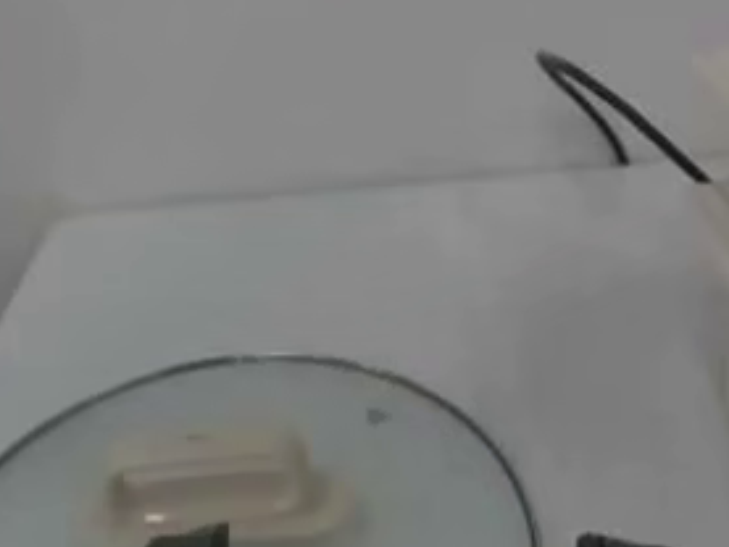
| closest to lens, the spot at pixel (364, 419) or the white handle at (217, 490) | the white handle at (217, 490) |
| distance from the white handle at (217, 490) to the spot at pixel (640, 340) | 272mm |
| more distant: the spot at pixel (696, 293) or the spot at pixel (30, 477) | the spot at pixel (696, 293) |
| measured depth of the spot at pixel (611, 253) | 591mm |
